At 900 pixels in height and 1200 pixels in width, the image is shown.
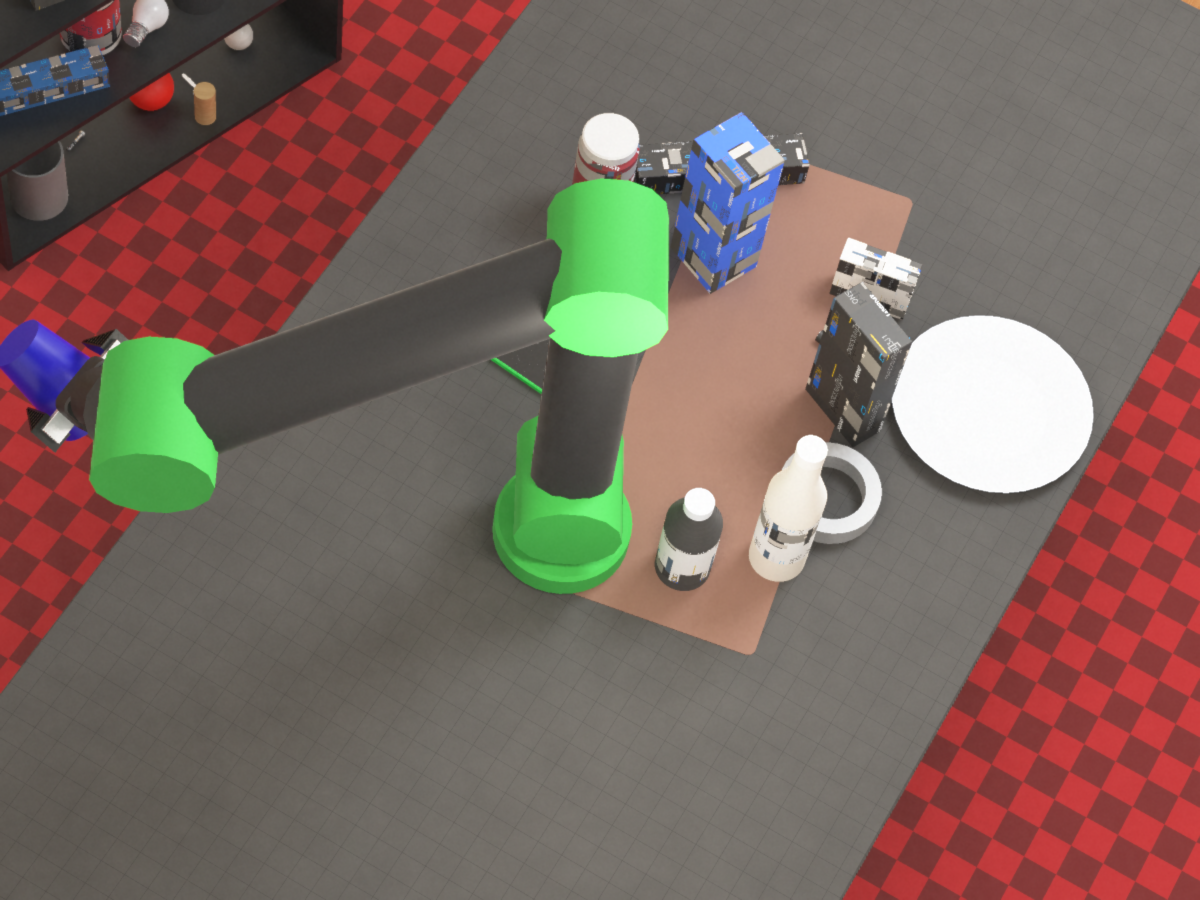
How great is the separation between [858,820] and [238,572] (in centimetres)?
67.8

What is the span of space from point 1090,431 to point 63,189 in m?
1.618

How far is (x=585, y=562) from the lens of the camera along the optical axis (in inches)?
116.89

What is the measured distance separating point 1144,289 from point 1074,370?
15.4 cm

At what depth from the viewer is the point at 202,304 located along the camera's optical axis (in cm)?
406.9

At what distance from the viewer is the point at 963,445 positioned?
3138mm

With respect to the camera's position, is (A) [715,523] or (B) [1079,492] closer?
(A) [715,523]

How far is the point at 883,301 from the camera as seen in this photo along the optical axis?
3.194 m

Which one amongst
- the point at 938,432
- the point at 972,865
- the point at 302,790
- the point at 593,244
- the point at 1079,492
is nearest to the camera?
the point at 593,244

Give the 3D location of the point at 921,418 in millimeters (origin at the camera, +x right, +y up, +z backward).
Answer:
(346, 34, -3142)

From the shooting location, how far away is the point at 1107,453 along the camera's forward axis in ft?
13.425

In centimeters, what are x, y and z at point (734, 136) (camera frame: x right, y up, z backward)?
(14.1, 32.8, -305.4)

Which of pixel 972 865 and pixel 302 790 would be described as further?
pixel 972 865

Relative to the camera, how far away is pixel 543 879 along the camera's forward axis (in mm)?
2856

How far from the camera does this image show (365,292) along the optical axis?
10.381 ft

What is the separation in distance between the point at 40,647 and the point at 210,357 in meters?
0.488

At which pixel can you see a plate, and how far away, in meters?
(993, 404), 3.167 meters

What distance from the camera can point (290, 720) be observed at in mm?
2912
